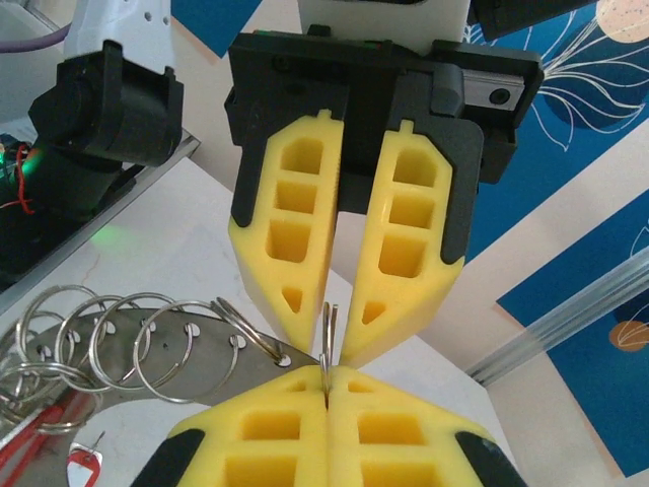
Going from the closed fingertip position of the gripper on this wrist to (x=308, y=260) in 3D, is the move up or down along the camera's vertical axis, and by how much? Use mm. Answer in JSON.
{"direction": "up", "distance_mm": 30}

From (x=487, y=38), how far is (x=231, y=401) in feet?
0.572

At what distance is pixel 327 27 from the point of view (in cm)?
12.6

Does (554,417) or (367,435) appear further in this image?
(554,417)

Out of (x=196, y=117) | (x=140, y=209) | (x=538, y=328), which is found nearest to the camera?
(x=140, y=209)

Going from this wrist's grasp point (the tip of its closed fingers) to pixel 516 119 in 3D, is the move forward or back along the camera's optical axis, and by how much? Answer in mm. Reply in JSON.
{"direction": "forward", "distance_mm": 36}

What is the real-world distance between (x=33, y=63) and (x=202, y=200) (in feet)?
0.817

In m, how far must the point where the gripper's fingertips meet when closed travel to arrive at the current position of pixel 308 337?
0.012

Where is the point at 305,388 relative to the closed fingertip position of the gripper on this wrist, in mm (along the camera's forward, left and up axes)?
(-13, 5, 4)

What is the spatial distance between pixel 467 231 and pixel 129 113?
0.265m

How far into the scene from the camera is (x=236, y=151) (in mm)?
638

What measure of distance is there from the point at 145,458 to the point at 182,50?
20.80 inches

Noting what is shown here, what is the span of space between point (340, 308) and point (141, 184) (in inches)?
12.41

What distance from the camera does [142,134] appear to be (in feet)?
0.958

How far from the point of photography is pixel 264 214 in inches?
4.01

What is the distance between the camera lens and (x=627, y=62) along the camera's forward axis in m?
0.556

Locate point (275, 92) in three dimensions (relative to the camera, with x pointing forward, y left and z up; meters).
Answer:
(0.119, 0.014, 0.045)

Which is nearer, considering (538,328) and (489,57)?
(489,57)

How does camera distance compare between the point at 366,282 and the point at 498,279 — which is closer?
the point at 366,282

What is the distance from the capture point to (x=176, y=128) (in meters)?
0.315

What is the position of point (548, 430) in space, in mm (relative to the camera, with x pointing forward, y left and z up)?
(677, -387, -321)

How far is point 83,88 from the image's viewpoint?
10.47 inches

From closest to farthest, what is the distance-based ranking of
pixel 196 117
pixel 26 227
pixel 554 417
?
1. pixel 26 227
2. pixel 196 117
3. pixel 554 417

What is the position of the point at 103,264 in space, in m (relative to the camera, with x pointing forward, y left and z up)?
(0.344, 0.190, -0.018)

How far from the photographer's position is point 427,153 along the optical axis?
0.103m

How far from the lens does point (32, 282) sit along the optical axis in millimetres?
288

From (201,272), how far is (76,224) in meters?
0.127
